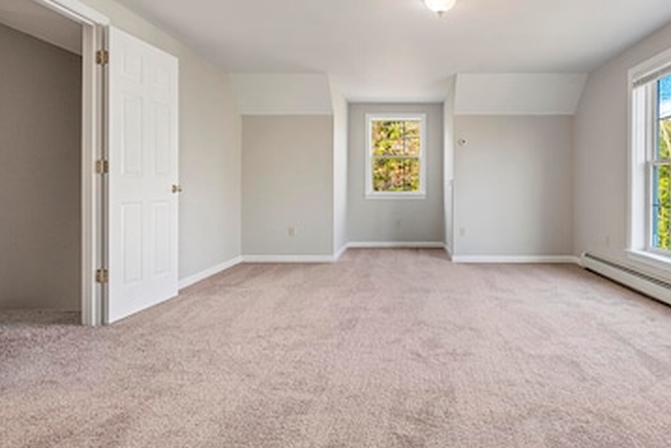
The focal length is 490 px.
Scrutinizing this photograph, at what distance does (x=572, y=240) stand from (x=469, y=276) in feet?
5.72

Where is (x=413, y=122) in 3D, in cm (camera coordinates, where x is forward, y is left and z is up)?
(738, -125, 158)

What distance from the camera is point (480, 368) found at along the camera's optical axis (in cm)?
240

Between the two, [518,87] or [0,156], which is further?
[518,87]

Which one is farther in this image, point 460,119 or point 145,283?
point 460,119

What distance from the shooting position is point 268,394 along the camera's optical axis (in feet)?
7.27

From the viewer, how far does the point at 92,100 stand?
344 cm

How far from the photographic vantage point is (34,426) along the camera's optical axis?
80.3 inches

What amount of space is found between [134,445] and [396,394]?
39.6 inches

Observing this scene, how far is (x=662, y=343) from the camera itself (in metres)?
2.64

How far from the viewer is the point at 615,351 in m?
2.55

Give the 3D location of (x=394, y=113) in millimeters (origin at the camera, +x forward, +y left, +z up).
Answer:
(7367, -956, 1720)

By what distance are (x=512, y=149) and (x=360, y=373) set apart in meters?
4.35

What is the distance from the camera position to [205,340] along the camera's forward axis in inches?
121

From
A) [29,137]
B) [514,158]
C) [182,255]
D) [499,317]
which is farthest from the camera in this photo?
[514,158]

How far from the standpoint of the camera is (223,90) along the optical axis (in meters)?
5.77

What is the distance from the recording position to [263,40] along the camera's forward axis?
14.5ft

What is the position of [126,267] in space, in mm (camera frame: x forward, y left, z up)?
(3680, 1429, -287)

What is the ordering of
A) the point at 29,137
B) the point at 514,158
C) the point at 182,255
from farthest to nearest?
the point at 514,158
the point at 182,255
the point at 29,137

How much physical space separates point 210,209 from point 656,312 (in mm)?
4299

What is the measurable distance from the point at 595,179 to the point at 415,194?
2.88 meters

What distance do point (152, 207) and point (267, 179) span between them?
8.28 ft

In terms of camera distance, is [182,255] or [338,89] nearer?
[182,255]
